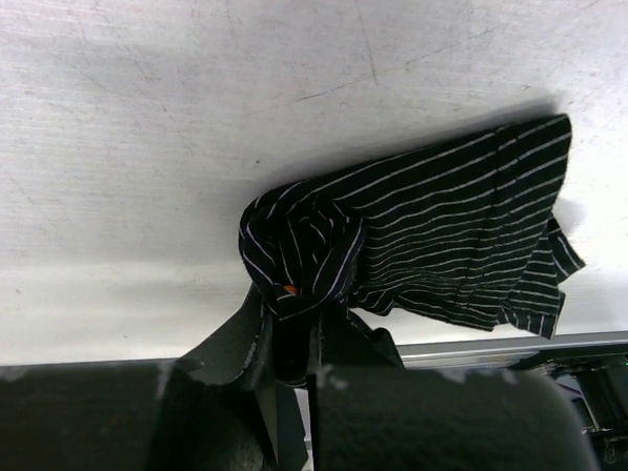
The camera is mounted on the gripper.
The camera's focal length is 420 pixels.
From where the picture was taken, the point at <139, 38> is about 8.3 cm away.
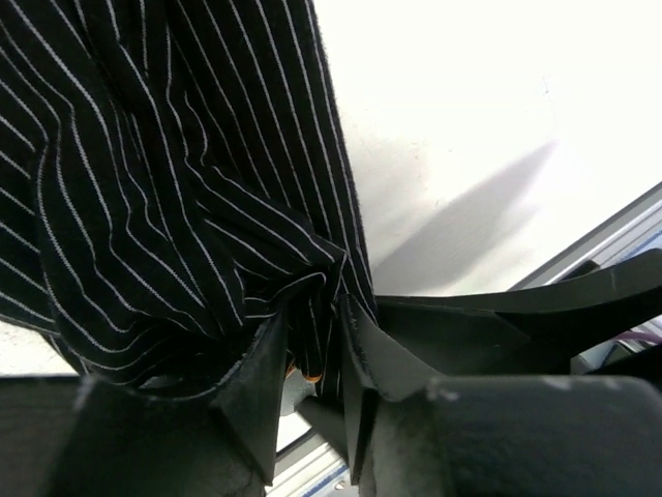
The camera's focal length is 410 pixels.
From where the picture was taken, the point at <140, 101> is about 9.3 cm away.
